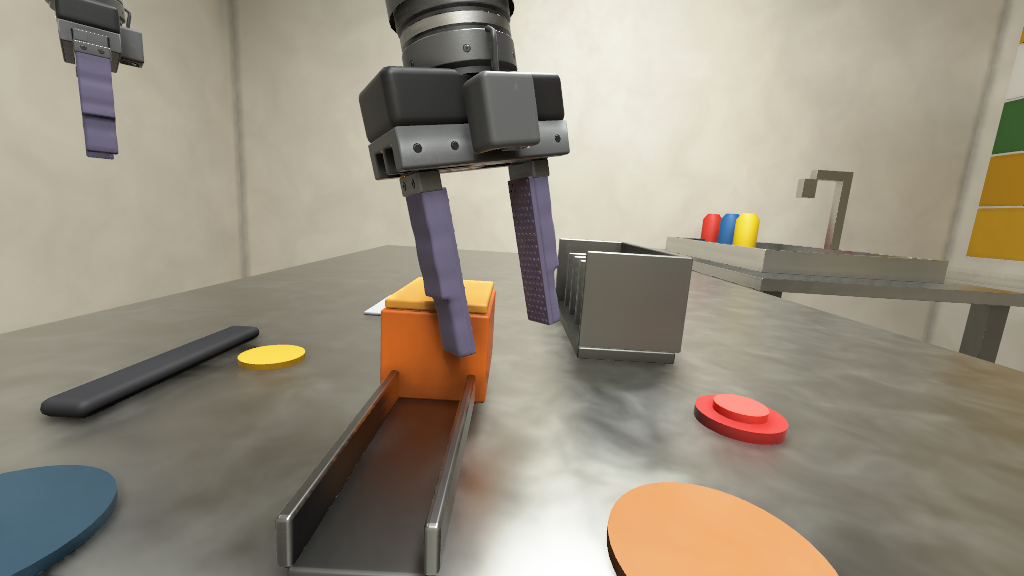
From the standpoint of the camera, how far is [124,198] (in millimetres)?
1816

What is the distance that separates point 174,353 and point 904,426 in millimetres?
575

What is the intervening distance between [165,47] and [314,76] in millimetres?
697

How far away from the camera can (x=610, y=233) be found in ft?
8.633

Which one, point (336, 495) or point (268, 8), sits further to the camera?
point (268, 8)

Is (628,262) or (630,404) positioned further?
(628,262)

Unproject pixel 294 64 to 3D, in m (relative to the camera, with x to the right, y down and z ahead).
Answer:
(-1.295, -1.331, 2.462)

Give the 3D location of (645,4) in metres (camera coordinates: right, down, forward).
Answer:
(0.777, -1.649, 2.405)

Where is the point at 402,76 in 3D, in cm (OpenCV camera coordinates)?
(-5.2, -10.0, 19.5)

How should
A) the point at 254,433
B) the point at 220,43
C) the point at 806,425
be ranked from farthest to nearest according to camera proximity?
the point at 220,43
the point at 806,425
the point at 254,433

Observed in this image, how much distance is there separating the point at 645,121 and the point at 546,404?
101.76 inches

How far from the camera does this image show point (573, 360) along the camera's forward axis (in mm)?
415

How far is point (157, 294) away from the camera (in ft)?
6.620

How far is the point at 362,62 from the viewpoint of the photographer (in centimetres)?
246.0

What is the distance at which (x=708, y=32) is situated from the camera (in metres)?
2.430

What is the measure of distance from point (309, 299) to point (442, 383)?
42.2cm

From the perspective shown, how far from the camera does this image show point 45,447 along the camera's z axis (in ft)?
0.734

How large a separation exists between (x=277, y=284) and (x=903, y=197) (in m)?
3.467

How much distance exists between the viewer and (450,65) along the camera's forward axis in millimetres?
209

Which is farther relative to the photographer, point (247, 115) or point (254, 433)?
point (247, 115)

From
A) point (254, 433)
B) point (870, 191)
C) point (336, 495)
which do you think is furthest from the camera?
point (870, 191)

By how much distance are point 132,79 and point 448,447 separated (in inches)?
99.16

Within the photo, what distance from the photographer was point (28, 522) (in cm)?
16.7
